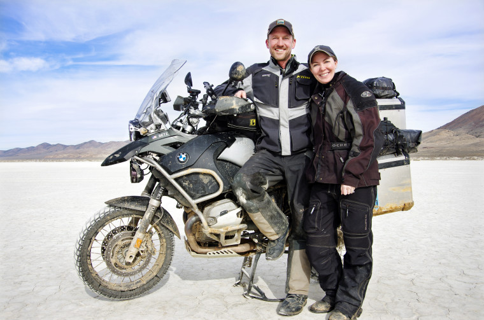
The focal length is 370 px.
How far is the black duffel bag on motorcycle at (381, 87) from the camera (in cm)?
344.1
